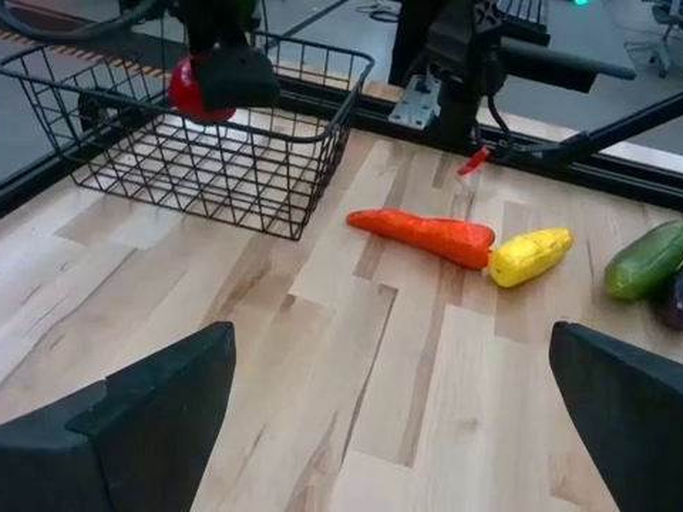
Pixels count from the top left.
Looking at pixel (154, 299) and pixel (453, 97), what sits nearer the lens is pixel (154, 299).
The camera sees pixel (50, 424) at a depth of 6.1 centimeters.
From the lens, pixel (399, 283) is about 41.4 centimeters away.
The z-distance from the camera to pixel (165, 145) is 54.3 centimeters.
